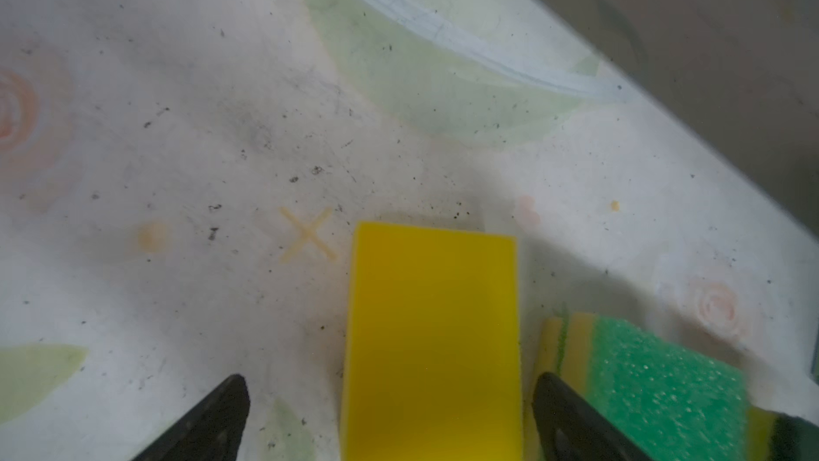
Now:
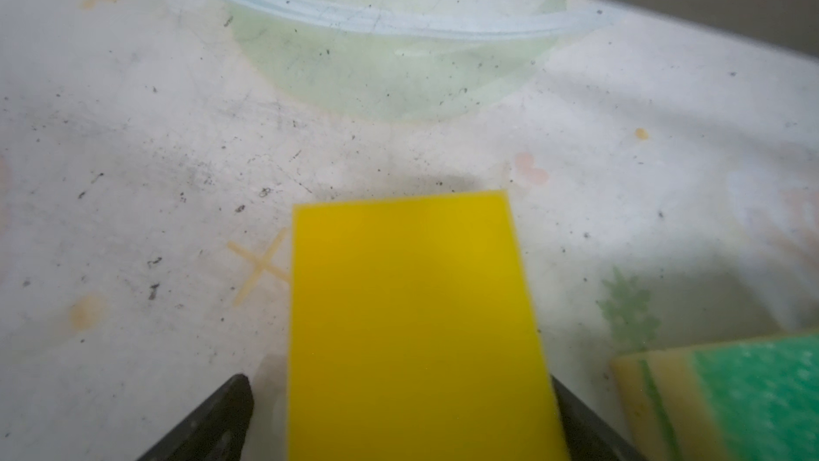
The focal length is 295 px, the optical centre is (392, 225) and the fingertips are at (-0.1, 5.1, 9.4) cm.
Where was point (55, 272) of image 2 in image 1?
[123, 193]
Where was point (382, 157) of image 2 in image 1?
[419, 167]
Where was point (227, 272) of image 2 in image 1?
[277, 233]
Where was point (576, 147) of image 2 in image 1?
[567, 202]
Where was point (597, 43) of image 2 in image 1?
[609, 116]
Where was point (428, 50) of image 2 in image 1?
[476, 77]
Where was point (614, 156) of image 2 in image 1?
[590, 218]
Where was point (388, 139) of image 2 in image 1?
[426, 152]
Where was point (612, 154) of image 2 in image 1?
[589, 216]
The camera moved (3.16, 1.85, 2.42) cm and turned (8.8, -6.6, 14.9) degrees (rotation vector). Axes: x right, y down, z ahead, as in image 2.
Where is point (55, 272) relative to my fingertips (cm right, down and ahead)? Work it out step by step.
In image 1: (123, 193)
Lens distortion: small
Corrected for the turn = (123, 193) rotated by (-8.8, 6.6, -14.9) degrees = (183, 299)
Parallax in x = 183 - 55 = 128 px
Pixels from centre = 183 - 392 = -209 px
Depth = (focal length * move right - pixels from centre * move ahead) / parallax = (295 * 3.16 - (-209) * 2.42) / 128 = (932.2 - (-505.78)) / 128 = 1437.98 / 128 = 11.2 cm
Right of the camera = (x - centre x) * depth / focal length = (55 - 392) * 11.2 / 295 = -12.8 cm
Down from the camera = (y - centre y) * depth / focal length = (272 - 225) * 11.2 / 295 = 1.8 cm
From the fingertips = (right, down, depth) - fingertips = (-12.8, 1.8, 11.2) - (-0.1, 5.1, 9.4) = (-12.7, -3.3, 1.8) cm
Would closing now pinch that exact spot? no
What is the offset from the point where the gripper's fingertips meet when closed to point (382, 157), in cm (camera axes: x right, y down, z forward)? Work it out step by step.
In image 1: (419, 167)
Lens distortion: small
Corrected for the turn = (419, 167) rotated by (-8.8, 6.6, -14.9) degrees = (443, 203)
Parallax in x = 443 - 382 = 61 px
Pixels from centre = 443 - 392 = 51 px
Depth = (focal length * move right - pixels from centre * move ahead) / parallax = (295 * 3.16 - 51 * 2.42) / 61 = (932.2 - 123.42) / 61 = 808.78 / 61 = 13.3 cm
Right of the camera ≈ -0.5 cm
Down from the camera ≈ -2.9 cm
From the fingertips = (right, down, depth) - fingertips = (-0.5, -2.9, 13.3) - (-0.1, 5.1, 9.4) = (-0.4, -8.0, 3.9) cm
Would closing now pinch that exact spot? no
